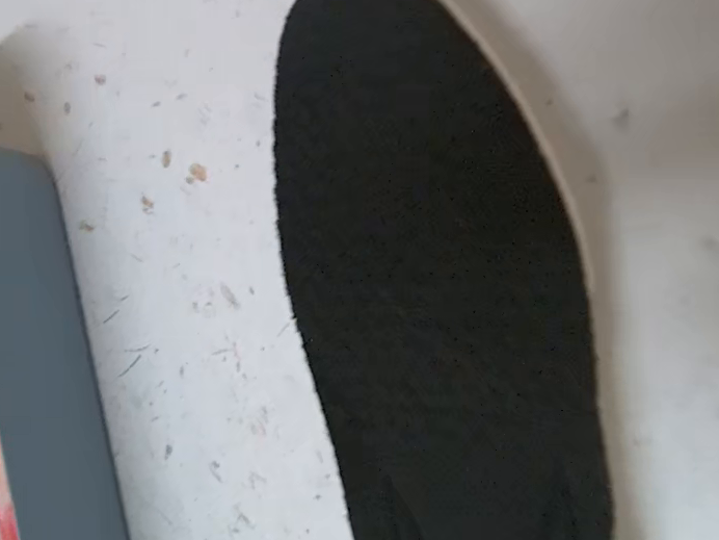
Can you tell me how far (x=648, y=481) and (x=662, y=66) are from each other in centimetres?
7.8

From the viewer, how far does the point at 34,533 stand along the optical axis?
0.215 metres

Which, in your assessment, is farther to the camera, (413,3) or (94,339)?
(94,339)

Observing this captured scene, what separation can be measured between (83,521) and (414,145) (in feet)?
0.539

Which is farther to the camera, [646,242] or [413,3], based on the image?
[413,3]

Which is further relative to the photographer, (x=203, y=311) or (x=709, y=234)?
(x=203, y=311)

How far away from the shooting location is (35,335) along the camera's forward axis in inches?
9.09

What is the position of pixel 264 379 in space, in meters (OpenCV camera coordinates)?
(-0.028, 0.030, 0.202)

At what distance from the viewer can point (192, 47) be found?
0.206 meters

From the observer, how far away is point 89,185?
0.782ft

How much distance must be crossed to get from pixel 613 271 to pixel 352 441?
0.255 ft

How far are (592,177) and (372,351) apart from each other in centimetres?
6.5

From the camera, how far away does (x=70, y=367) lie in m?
0.240

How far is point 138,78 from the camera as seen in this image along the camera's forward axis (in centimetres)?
21.9

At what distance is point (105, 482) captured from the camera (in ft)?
0.798

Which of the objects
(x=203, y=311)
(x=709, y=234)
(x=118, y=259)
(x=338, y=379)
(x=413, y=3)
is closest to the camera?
(x=709, y=234)

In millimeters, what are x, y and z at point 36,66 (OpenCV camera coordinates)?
(-114, -67, 247)

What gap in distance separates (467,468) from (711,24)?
0.100m

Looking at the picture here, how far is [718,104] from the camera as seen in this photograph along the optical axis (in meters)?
0.133

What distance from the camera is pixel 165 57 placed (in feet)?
0.696

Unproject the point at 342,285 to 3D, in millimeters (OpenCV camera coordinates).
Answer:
(-4, 4, 179)

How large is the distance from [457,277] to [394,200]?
0.023 meters

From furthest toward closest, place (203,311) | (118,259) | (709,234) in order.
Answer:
(118,259) → (203,311) → (709,234)
